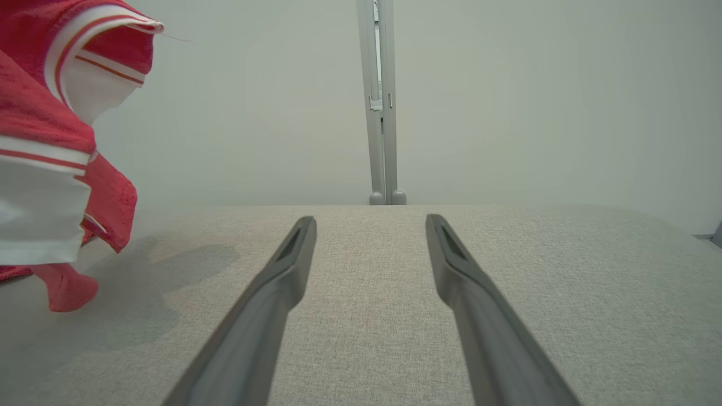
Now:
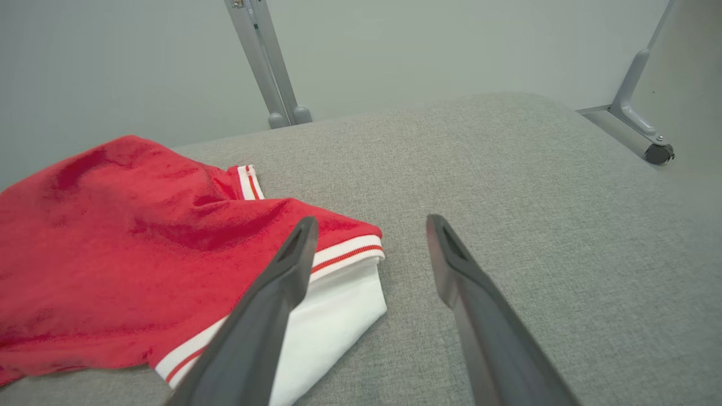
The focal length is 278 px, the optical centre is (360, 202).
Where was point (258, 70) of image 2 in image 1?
[373, 155]
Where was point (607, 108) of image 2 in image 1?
[709, 238]
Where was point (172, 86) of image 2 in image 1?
[304, 156]
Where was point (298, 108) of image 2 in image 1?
[396, 191]
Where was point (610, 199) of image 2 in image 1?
out of view
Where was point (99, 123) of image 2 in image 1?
[238, 173]
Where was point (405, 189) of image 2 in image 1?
[537, 275]
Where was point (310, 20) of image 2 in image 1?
[427, 124]
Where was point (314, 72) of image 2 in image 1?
[419, 163]
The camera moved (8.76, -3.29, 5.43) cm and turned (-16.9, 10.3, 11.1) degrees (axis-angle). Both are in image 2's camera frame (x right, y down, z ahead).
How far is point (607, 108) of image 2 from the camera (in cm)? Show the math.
In image 1: (709, 238)
Lens distortion: too large to triangulate
Estimated depth ≈ 84.9 cm
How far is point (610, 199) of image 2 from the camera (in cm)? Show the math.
In image 1: out of view, so can't triangulate
Estimated depth ≈ 23.6 cm
